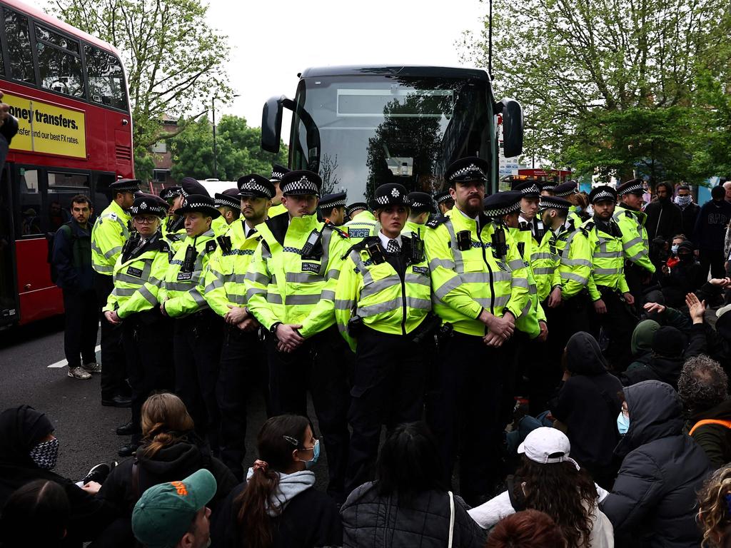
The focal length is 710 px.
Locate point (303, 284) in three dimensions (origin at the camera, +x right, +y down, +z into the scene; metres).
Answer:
(-0.43, 0.07, 4.90)

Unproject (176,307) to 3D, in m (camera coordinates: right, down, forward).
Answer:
(-1.46, 0.26, 5.47)

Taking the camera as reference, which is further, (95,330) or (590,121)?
(590,121)

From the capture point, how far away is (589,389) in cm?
447

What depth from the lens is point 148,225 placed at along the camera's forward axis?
20.3 feet

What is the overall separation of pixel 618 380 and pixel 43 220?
354 inches

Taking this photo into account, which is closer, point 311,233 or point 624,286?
point 311,233

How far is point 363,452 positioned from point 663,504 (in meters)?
1.91

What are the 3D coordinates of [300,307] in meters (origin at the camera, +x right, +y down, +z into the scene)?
(-0.45, 0.23, 4.89)

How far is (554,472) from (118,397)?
540 cm

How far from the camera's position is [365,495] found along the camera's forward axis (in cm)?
297

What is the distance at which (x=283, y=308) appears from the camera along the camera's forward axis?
194 inches

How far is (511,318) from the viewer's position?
4.67 metres

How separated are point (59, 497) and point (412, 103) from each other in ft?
20.1

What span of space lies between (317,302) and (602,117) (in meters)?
17.3

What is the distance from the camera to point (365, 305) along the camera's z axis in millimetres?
4590

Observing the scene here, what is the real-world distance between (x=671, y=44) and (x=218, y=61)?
17560mm

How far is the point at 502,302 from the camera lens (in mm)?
4773

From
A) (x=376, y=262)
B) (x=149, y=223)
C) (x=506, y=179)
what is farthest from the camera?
(x=506, y=179)

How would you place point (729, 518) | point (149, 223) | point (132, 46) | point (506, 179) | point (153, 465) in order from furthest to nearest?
1. point (132, 46)
2. point (506, 179)
3. point (149, 223)
4. point (153, 465)
5. point (729, 518)

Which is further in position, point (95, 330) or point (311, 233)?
point (95, 330)

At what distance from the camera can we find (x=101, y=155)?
1209 cm

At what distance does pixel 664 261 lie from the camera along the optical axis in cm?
954
